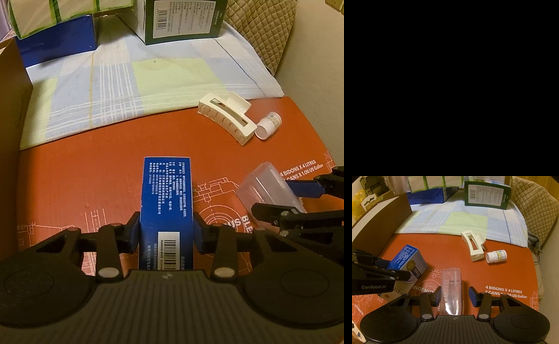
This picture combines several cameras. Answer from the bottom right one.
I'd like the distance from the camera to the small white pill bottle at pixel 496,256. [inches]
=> 8.1
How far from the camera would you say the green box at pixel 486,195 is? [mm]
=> 320
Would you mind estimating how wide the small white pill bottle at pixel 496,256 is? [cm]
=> 2.7
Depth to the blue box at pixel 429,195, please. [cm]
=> 37.7
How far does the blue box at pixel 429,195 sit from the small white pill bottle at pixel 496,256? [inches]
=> 16.9
